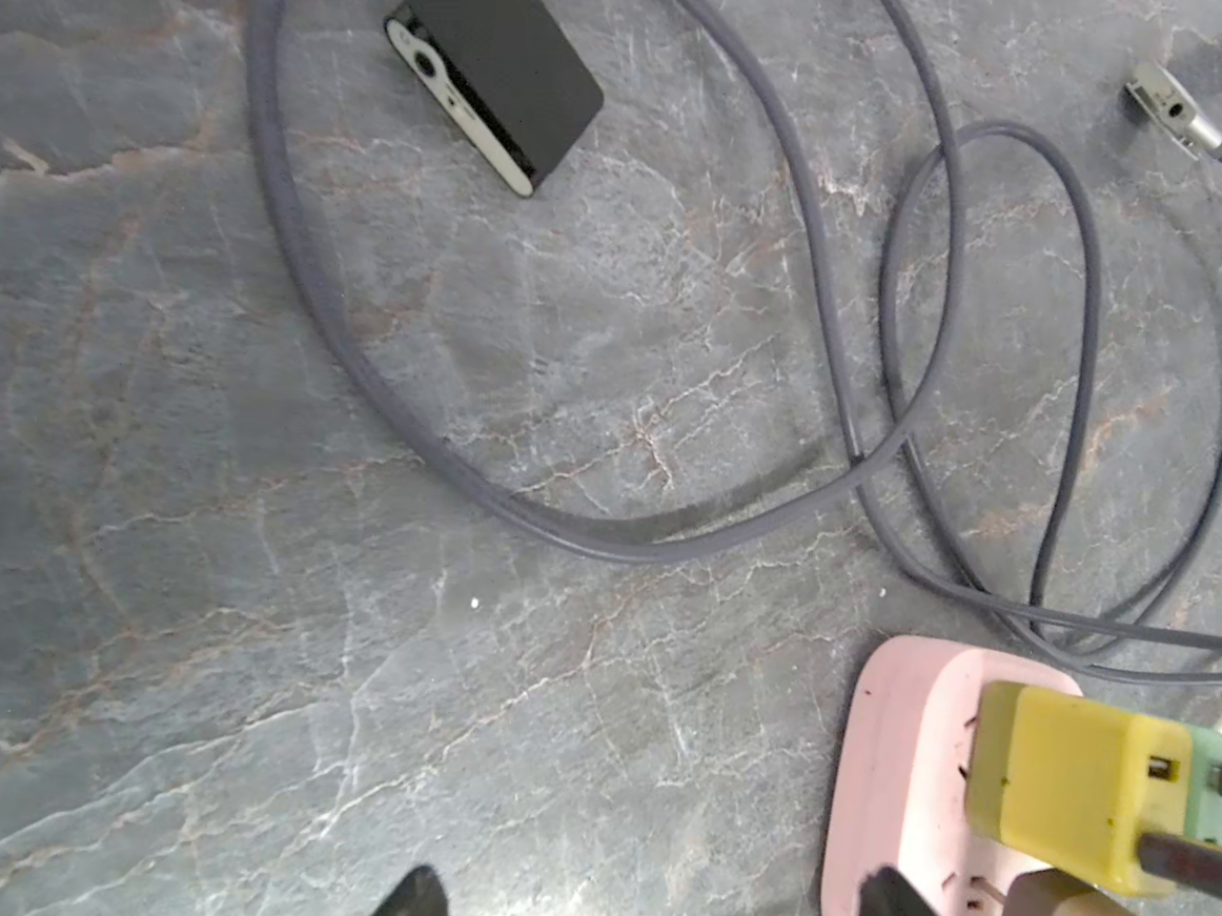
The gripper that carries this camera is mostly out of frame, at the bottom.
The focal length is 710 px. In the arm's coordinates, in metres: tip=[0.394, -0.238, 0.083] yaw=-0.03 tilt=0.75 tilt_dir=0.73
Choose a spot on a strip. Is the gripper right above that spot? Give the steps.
Strip: pixel (889, 759)
Where the gripper would land: (467, 741)
Offset right in the picture ≈ 0.121 m
Offset up in the picture ≈ -0.021 m
Picture right, in the arm's axes = (cos(yaw), sin(yaw)) = (cos(-0.03), sin(-0.03)) = (1.000, -0.030)
Picture up, in the arm's axes = (-sin(yaw), cos(yaw)) = (0.030, 1.000)
Move = offset right × picture right + offset up × picture up = 0.121 × (1.000, -0.030) + (-0.021) × (0.030, 1.000) = (0.120, -0.025) m
Target = tip + move = (0.394, -0.238) + (0.120, -0.025) = (0.514, -0.263) m
Distance to move = √(0.120² + (-0.025)²) = 0.123 m
Lined up (within 0.02 m)? 0.123 ≥ 0.02, so no
